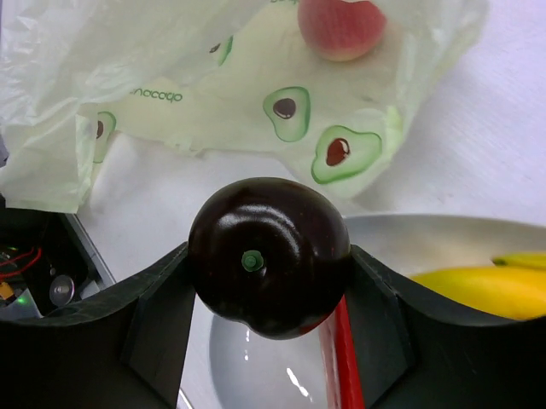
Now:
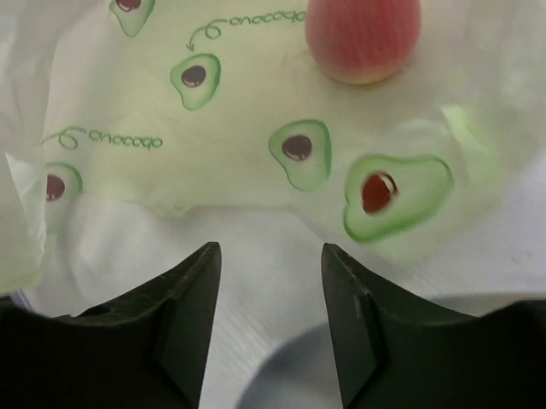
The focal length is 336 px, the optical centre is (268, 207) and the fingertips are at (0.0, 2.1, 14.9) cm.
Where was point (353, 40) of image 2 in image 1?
[329, 27]
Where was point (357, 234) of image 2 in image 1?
[319, 178]
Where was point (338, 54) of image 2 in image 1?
[318, 37]
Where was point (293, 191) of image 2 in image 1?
[278, 141]
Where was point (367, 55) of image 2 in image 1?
[339, 40]
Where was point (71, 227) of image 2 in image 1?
[109, 159]
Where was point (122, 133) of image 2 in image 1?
[151, 88]
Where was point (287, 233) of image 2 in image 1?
[271, 172]
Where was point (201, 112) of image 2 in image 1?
[214, 74]
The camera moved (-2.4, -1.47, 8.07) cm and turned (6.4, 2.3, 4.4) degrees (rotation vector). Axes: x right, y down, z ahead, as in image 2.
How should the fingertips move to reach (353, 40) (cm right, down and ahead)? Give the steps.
Same point in image 1: (329, 27)
Lens distortion: small
Corrected for the turn = (329, 27) rotated by (-6.4, -2.3, -4.4) degrees = (301, 70)
Disparity in x = 301 - 353 = -52 px
Pixels from centre = 301 - 268 = 33 px
Depth = (focal length · move right - pixels from centre · move ahead) / disparity = (336 · (-2.4) - 33 · 8.07) / (-52) = (-806.4 - 266.31) / (-52) = -1072.71 / (-52) = 20.6 cm
Right of the camera ≈ 5.3 cm
Down from the camera ≈ -10.5 cm
Offset = (right, down, depth) - fingertips = (5.3, -10.5, 20.6) - (0.0, 2.1, 14.9) = (5.3, -12.6, 5.7) cm
If I closed now, would that point be between the fingertips? no
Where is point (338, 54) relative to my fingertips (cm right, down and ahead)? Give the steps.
Same point in image 1: (318, 37)
Lens distortion: small
Corrected for the turn = (318, 37) rotated by (-6.4, -2.3, -4.4) degrees = (291, 80)
Disparity in x = 291 - 338 = -47 px
Pixels from centre = 291 - 268 = 23 px
Depth = (focal length · move right - pixels from centre · move ahead) / disparity = (336 · (-2.4) - 23 · 8.07) / (-47) = (-806.4 - 185.61) / (-47) = -992.01 / (-47) = 21.1 cm
Right of the camera ≈ 4.4 cm
Down from the camera ≈ -9.8 cm
Offset = (right, down, depth) - fingertips = (4.4, -9.8, 21.1) - (0.0, 2.1, 14.9) = (4.4, -11.9, 6.2) cm
If I closed now, would that point be between the fingertips? no
